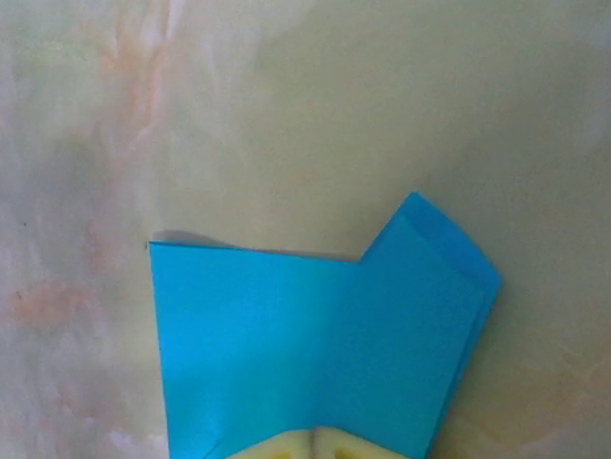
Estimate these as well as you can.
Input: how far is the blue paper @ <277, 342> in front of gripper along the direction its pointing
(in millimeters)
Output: 12 millimeters
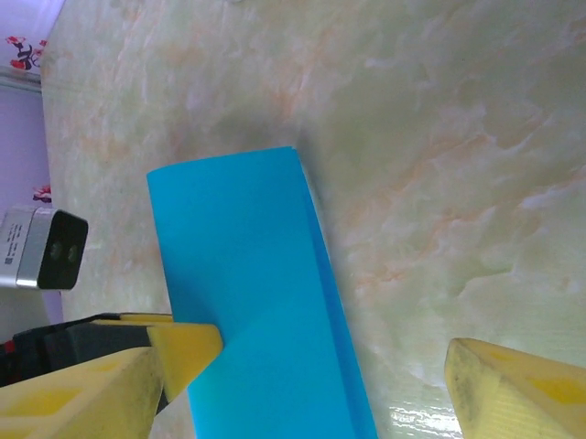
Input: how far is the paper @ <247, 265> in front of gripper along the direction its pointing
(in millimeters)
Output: 99 millimeters
